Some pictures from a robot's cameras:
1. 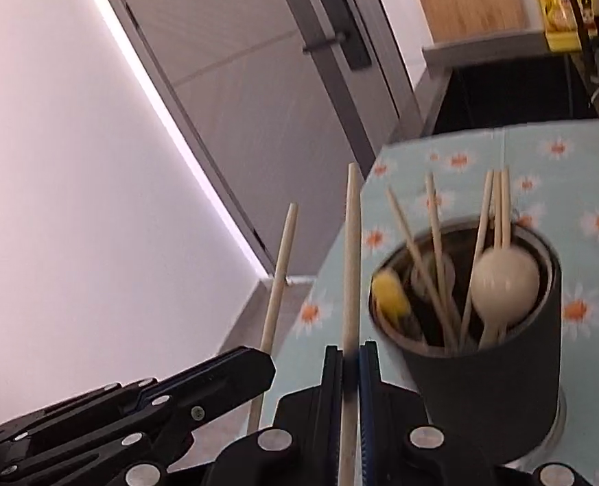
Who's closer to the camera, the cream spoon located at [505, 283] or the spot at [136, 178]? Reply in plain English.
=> Of the cream spoon located at [505, 283] and the spot at [136, 178], the camera is closer to the cream spoon located at [505, 283].
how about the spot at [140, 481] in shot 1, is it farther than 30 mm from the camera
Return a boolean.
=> true
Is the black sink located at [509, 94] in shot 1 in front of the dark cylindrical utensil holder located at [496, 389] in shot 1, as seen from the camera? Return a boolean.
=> false
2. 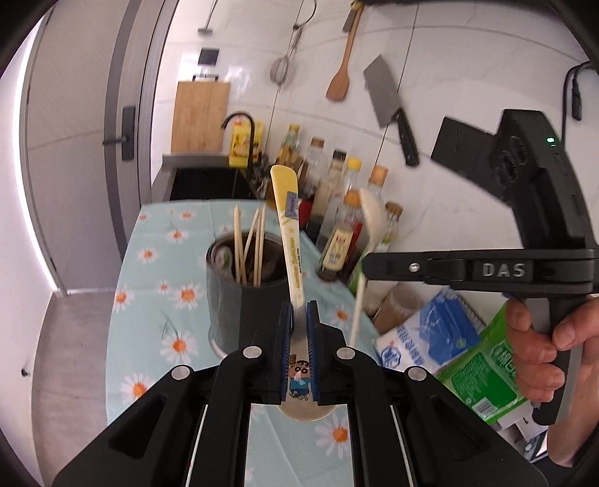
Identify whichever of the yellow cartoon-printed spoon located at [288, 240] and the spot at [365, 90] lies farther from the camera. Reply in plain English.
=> Comparing the spot at [365, 90] and the yellow cartoon-printed spoon located at [288, 240], the more distant object is the spot at [365, 90].
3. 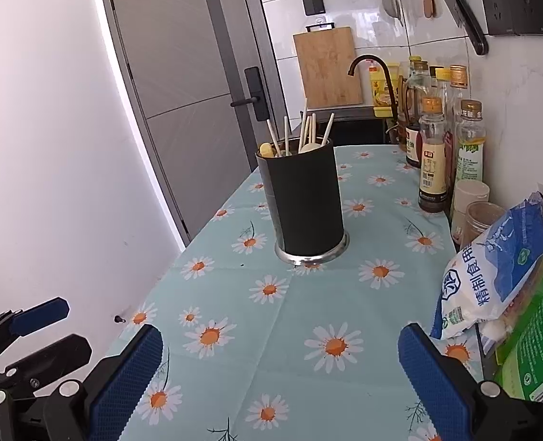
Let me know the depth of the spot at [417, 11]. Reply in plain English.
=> Measured from the camera, the spot at [417, 11] is 665 mm away.
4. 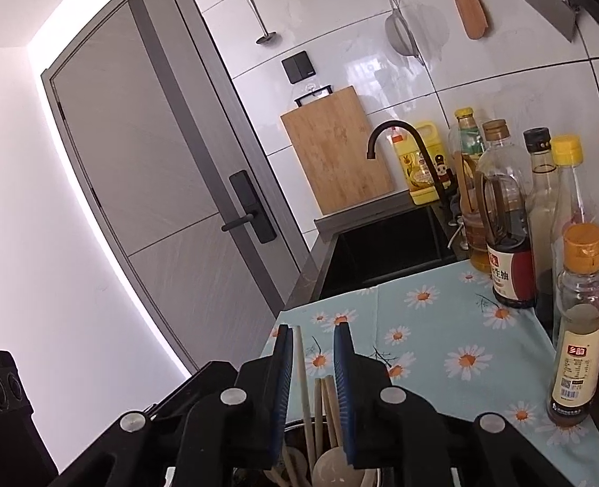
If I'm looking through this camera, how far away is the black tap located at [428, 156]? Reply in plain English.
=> The camera is separated from the black tap located at [428, 156] by 826 mm.
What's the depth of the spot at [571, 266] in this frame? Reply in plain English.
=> The camera is separated from the spot at [571, 266] by 168 mm.
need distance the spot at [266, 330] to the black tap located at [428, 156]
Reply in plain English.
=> The direct distance between the spot at [266, 330] and the black tap located at [428, 156] works out to 989 mm.
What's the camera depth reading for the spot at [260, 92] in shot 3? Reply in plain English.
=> The distance from the camera to the spot at [260, 92] in shot 3 is 1337 mm.
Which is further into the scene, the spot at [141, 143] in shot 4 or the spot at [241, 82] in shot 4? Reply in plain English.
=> Ranking the spot at [141, 143] in shot 4 and the spot at [241, 82] in shot 4 by depth, the farther comes out as the spot at [141, 143] in shot 4.
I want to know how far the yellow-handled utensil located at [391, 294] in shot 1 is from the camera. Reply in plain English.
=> The yellow-handled utensil located at [391, 294] in shot 1 sits 217 mm from the camera.
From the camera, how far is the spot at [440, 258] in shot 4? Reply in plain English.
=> The spot at [440, 258] in shot 4 lies at roughly 984 mm from the camera.
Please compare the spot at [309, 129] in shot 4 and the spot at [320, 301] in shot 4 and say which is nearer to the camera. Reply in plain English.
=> Of the spot at [309, 129] in shot 4 and the spot at [320, 301] in shot 4, the one in front from the camera's view is the spot at [320, 301] in shot 4.
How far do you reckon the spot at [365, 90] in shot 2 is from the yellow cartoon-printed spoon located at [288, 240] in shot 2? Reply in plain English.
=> The 3D distance between the spot at [365, 90] in shot 2 and the yellow cartoon-printed spoon located at [288, 240] in shot 2 comes to 531 mm.
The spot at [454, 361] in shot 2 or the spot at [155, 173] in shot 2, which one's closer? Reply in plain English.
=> Of the spot at [155, 173] in shot 2 and the spot at [454, 361] in shot 2, the shallower in depth is the spot at [454, 361] in shot 2.
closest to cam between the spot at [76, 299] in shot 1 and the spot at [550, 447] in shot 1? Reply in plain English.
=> Measured from the camera, the closer of the spot at [76, 299] in shot 1 and the spot at [550, 447] in shot 1 is the spot at [550, 447] in shot 1.
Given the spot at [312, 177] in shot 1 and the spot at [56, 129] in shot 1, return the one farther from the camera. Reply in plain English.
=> Between the spot at [312, 177] in shot 1 and the spot at [56, 129] in shot 1, the greater distance from the camera belongs to the spot at [312, 177] in shot 1.
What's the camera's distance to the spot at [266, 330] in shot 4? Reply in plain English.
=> Seen from the camera, the spot at [266, 330] in shot 4 lies at a depth of 1413 mm.
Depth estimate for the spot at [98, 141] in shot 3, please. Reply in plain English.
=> The camera is separated from the spot at [98, 141] in shot 3 by 1418 mm.
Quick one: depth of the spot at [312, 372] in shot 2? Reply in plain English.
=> The depth of the spot at [312, 372] in shot 2 is 74 mm.
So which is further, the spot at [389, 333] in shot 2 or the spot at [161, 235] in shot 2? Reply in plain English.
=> Between the spot at [389, 333] in shot 2 and the spot at [161, 235] in shot 2, the object deeper in the scene is the spot at [161, 235] in shot 2.
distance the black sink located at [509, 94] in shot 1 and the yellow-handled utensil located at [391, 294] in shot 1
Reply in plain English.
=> A string stretched from the black sink located at [509, 94] in shot 1 to the yellow-handled utensil located at [391, 294] in shot 1 would measure 945 mm.
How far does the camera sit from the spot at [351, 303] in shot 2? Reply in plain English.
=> The distance from the camera to the spot at [351, 303] in shot 2 is 456 mm.
